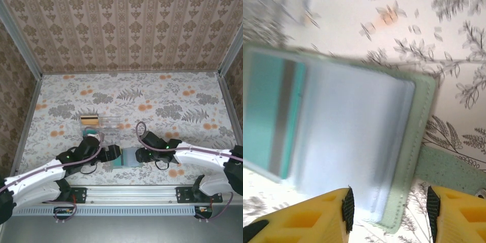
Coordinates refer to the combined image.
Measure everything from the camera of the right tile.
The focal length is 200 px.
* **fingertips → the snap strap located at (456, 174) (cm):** 5
